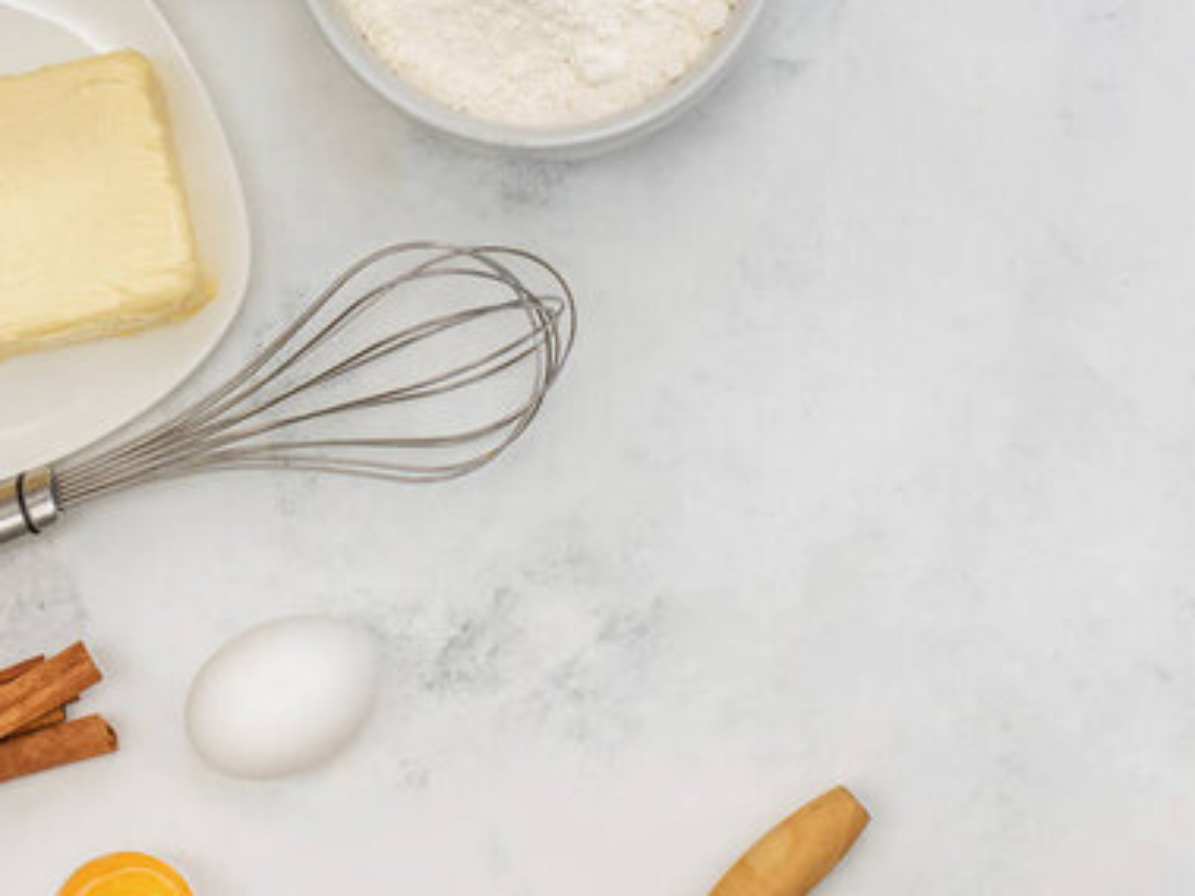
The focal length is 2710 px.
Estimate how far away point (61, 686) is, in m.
0.781
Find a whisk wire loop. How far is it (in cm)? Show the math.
Pixel: (392, 358)
Opposite edges: (58, 490), (569, 301)
Size in the image = √((569 - 58)² + (490 - 301)²) = 545 px
Real size ≈ 16.1 cm
Distance from the camera = focal length · real size / size in the image = 2710 · 16.1 / 545 = 80.1 cm
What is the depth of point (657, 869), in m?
0.797
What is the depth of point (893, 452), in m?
0.808
